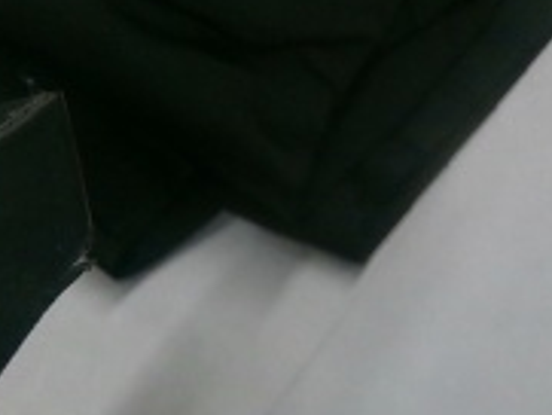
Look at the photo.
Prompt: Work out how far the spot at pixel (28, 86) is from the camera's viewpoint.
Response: 6.1 inches

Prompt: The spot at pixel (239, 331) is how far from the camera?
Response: 5.8 inches

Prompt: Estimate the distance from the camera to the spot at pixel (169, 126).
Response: 5.7 inches

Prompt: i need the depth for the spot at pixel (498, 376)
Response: 5.9 inches

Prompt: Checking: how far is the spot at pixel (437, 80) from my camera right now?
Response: 7.1 inches

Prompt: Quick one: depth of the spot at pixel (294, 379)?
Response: 5.7 inches

